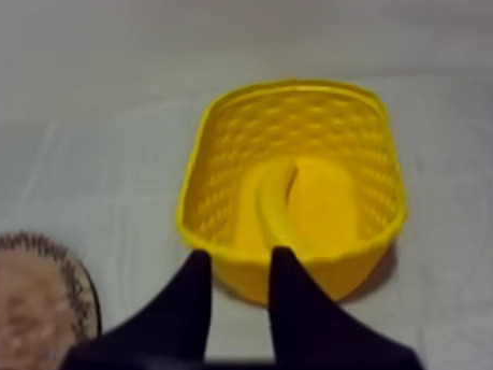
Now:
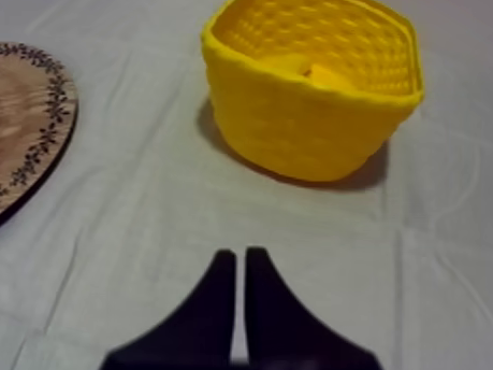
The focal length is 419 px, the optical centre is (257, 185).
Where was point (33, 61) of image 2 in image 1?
[39, 251]
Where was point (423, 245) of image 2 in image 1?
[444, 326]
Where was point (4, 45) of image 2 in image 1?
[7, 237]
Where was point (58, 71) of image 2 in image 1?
[64, 256]
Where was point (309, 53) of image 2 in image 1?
[290, 148]
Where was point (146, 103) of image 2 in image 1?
[154, 266]
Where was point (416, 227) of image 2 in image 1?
[434, 310]
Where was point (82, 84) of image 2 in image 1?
[90, 262]
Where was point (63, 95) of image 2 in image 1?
[78, 284]
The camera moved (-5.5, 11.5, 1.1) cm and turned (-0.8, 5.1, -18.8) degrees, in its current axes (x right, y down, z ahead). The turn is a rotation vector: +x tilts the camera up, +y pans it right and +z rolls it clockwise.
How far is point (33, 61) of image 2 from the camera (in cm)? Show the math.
In image 1: (39, 251)
Lens distortion: too large to triangulate
Estimated depth ≈ 40.4 cm
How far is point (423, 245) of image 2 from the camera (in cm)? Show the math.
In image 1: (444, 326)
Lens distortion: too large to triangulate
Estimated depth ≈ 34.1 cm
